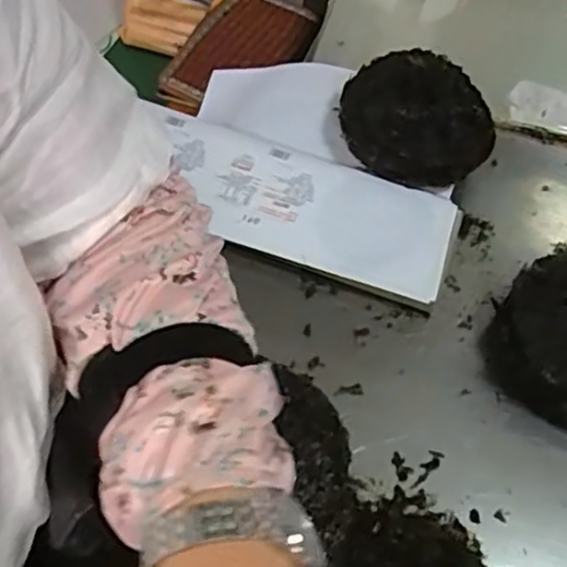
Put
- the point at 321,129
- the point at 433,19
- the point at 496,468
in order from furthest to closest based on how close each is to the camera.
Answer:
the point at 433,19 > the point at 321,129 > the point at 496,468

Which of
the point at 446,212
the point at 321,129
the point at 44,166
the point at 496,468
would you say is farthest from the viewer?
the point at 321,129

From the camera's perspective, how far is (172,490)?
0.256 metres

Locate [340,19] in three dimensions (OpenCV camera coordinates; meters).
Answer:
(0.118, -0.546, 1.400)

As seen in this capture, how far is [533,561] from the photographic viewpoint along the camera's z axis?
75.7 cm

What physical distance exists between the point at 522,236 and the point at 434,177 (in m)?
0.162

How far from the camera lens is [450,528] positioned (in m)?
0.762

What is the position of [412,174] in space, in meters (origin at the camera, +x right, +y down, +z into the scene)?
(0.174, -0.147, 0.926)

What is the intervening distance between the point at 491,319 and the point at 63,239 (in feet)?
2.282

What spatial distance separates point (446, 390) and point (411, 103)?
1.210 ft

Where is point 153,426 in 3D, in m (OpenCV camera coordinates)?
(-0.048, 0.053, 0.268)

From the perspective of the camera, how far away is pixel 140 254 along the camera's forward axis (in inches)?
12.60

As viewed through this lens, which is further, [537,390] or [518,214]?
[518,214]

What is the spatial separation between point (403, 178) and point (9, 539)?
0.716 m

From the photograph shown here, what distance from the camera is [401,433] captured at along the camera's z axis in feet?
2.685

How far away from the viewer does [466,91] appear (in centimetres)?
95.2

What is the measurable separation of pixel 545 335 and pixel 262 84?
60.6 cm

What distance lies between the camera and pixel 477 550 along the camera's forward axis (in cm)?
75.5

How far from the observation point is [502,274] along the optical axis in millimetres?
926

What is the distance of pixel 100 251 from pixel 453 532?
581 millimetres

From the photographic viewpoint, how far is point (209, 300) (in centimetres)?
31.9

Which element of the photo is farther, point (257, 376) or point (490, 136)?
point (490, 136)

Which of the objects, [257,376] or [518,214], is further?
[518,214]
